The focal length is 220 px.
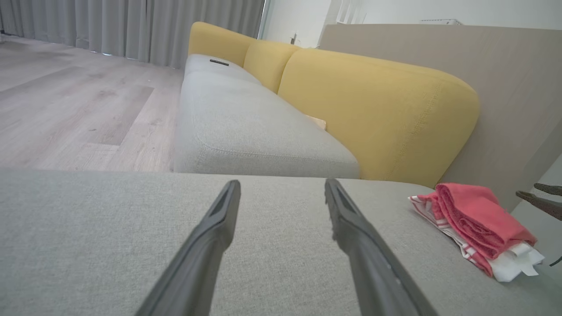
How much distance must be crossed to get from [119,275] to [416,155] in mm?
765

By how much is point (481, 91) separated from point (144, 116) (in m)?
1.69

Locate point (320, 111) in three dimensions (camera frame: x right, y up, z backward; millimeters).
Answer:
(193, 275, -1054)

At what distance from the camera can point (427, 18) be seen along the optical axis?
1.19 metres

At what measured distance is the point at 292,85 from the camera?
4.497ft

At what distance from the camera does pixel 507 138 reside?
64.4cm

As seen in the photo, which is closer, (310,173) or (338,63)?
(310,173)

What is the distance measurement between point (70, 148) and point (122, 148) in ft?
0.61

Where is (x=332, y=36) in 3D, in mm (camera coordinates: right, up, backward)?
(378, 971, -1564)

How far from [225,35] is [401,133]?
7.807 feet

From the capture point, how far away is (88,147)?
2.963ft

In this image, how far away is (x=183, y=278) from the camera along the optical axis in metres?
0.06

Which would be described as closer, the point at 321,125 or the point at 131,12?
the point at 321,125

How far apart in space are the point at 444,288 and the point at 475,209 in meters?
0.18

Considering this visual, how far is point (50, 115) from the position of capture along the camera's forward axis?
3.399ft

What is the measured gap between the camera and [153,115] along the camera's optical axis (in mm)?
1395

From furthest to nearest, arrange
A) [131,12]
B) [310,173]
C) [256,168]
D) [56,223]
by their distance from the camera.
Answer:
[131,12], [310,173], [256,168], [56,223]

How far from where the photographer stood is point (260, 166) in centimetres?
55.1

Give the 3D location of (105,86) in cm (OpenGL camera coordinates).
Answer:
(-136.6, 63.2, -162.3)

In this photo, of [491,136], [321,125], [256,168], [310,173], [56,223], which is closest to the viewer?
[56,223]

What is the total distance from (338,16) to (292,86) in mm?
787

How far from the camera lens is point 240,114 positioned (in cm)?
68.9

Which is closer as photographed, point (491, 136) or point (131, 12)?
point (491, 136)
